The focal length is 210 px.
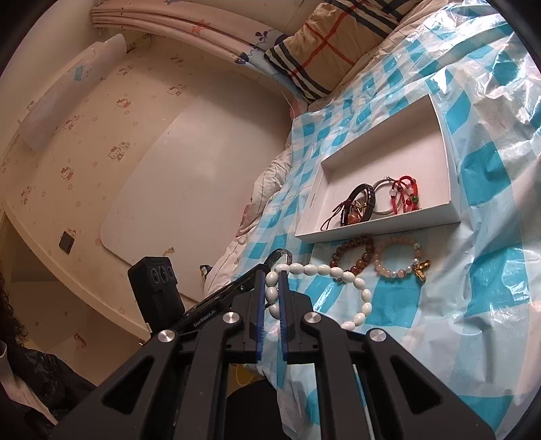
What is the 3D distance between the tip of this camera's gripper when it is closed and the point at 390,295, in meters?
0.130

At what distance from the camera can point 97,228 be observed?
0.725m

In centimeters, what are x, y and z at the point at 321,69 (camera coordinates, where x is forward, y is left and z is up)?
(73.6, -22.8, 72.1)

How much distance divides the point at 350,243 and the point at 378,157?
0.160 meters

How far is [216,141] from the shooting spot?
40.15 inches

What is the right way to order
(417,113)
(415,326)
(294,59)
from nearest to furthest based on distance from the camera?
(415,326) → (417,113) → (294,59)

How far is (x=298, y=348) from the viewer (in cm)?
6.3

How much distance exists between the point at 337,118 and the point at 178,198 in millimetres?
759

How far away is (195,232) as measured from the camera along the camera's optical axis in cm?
90.0

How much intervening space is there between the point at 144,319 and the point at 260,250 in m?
0.428

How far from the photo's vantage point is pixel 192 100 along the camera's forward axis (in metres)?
1.012

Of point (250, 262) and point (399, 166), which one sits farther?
point (250, 262)

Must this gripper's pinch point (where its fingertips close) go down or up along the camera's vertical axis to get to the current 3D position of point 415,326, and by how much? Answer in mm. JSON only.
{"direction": "down", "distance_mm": 46}

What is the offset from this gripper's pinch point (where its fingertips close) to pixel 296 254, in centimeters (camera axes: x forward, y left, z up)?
(29.7, -5.0, -2.1)

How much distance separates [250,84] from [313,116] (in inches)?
28.29

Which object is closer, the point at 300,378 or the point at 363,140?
the point at 300,378

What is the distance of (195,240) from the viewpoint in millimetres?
893

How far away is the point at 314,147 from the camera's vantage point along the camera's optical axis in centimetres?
68.0

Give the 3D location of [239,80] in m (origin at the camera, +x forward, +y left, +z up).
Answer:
(1.154, 0.217, 1.001)

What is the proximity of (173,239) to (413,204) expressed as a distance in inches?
35.18

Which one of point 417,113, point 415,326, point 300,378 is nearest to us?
point 415,326

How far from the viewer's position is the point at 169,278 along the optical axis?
0.241 metres

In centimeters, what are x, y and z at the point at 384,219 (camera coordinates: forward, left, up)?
(20.2, -12.2, 0.9)

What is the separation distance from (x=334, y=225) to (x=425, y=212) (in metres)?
0.198

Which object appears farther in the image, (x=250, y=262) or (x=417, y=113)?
(x=250, y=262)

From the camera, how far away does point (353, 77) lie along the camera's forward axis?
659mm

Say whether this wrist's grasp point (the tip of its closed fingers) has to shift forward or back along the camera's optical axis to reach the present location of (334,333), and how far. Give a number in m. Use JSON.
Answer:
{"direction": "back", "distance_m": 0.064}
